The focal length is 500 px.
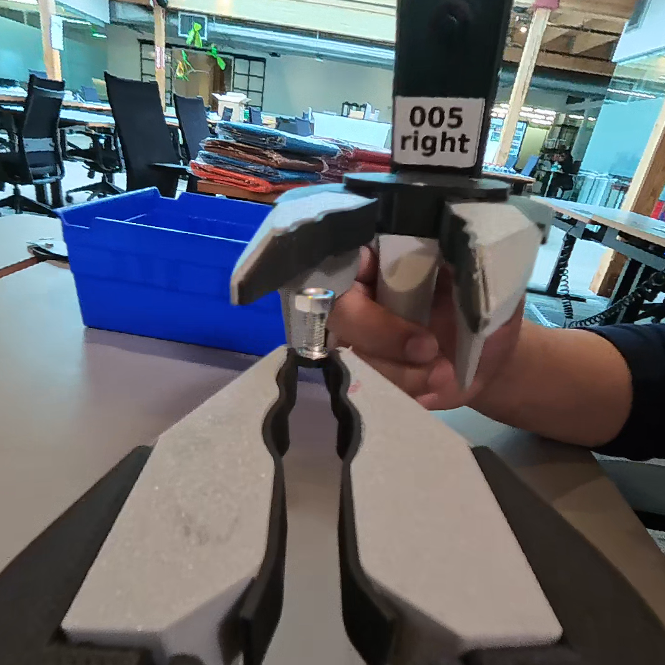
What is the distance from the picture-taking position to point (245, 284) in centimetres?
12.9

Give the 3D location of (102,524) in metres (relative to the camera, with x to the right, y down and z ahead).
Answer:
(-0.036, 0.030, 0.074)

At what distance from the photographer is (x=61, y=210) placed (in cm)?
41.8

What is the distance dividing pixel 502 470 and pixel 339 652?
154 millimetres

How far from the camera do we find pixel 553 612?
0.063 metres

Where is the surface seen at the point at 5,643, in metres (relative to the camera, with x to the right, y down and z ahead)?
(-0.041, 0.039, 0.057)

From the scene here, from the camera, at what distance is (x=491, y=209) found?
7.47 inches

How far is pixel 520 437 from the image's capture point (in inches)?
15.50

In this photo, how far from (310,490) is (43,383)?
21.6 cm

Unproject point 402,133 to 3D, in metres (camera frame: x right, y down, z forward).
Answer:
(0.033, -0.091, 0.251)

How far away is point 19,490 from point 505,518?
26.7 centimetres

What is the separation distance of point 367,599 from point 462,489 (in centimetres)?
2.7

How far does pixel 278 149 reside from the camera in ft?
5.718

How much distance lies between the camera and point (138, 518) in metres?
0.076

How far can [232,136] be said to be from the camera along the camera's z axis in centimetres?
184.6

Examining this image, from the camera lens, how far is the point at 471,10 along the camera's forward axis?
216 millimetres
